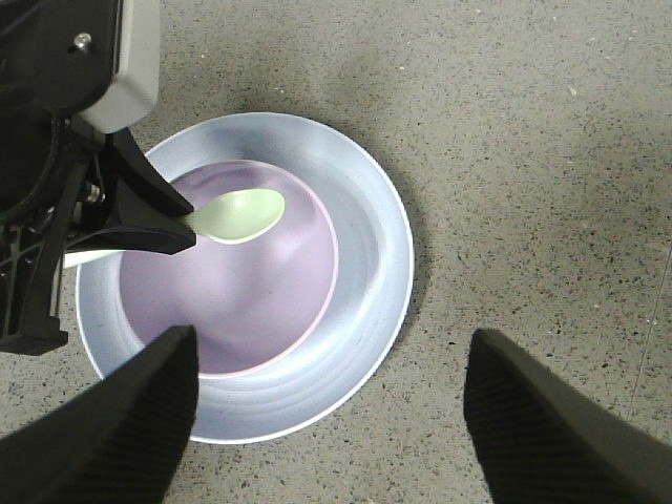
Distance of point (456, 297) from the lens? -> Around 33.4 centimeters.
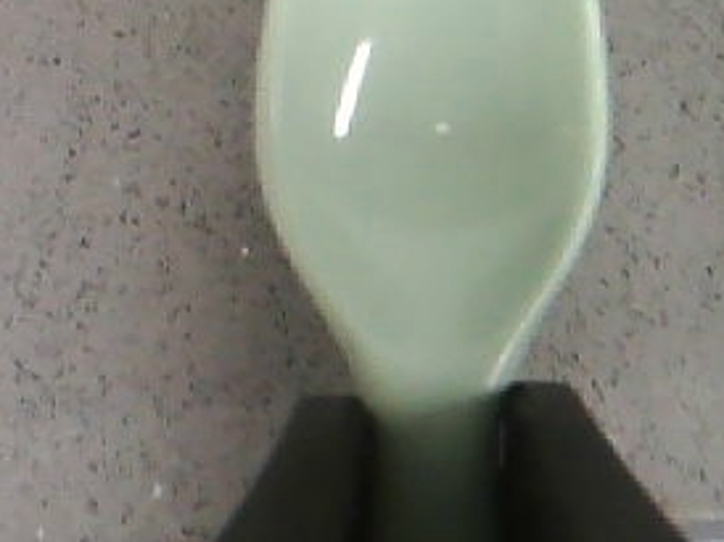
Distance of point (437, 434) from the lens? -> Around 11.7 centimeters.
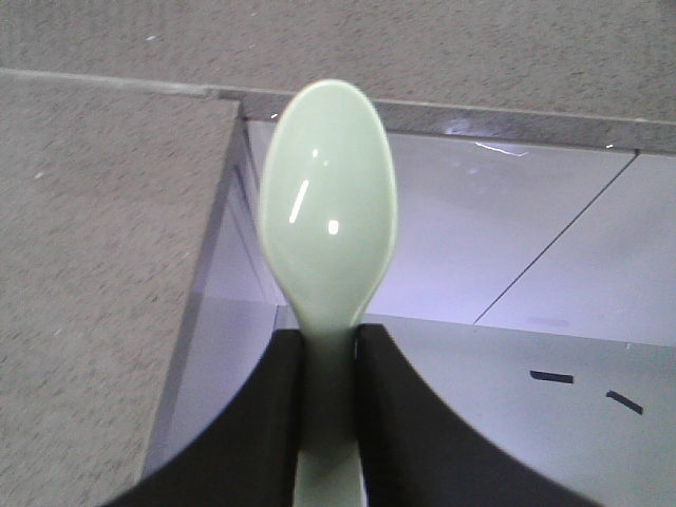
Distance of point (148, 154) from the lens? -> Around 47.6 centimeters.
